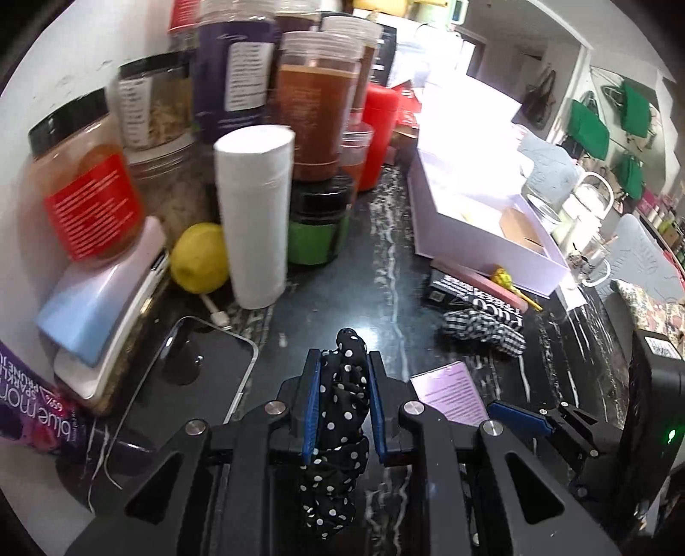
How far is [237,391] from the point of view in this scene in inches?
6.05

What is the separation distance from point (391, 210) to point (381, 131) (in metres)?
0.11

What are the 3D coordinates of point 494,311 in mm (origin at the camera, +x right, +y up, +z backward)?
(151, -22, -226)

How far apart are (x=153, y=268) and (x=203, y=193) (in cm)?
7.9

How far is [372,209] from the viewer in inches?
13.08

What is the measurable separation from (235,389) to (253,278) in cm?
7.7

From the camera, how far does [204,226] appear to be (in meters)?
0.18

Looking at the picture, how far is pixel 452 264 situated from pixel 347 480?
243 millimetres

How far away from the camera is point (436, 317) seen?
23.3 centimetres

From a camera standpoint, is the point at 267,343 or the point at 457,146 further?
the point at 457,146

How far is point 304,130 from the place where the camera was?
159 millimetres

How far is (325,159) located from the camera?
183mm

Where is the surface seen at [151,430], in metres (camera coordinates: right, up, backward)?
(-0.125, -0.094, -0.121)

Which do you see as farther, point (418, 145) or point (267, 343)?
point (418, 145)

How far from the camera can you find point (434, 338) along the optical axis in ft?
0.71

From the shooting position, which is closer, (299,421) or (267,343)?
(299,421)

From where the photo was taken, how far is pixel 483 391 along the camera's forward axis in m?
0.19

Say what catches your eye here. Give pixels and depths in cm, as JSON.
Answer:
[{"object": "polka-dot scrunchie", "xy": [338, 428], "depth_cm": 9.9}, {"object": "lemon", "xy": [199, 257], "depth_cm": 16.7}]
